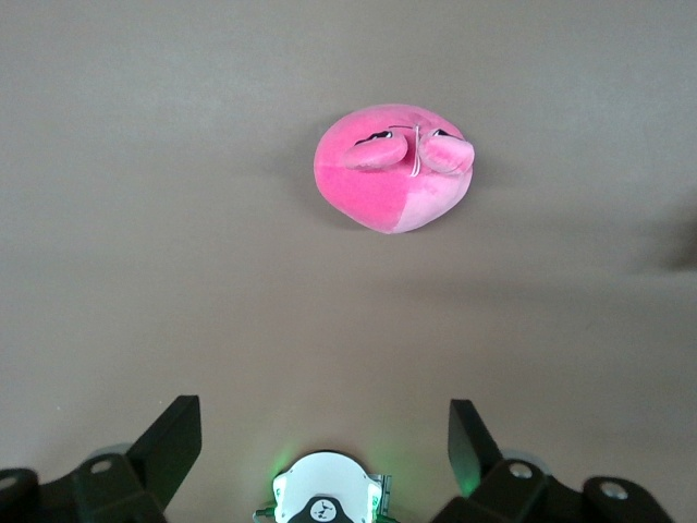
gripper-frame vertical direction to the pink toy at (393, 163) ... up
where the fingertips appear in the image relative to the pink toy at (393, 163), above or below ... below
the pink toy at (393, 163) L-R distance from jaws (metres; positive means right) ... 0.051
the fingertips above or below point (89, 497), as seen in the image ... above
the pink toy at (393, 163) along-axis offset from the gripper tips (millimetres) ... 266
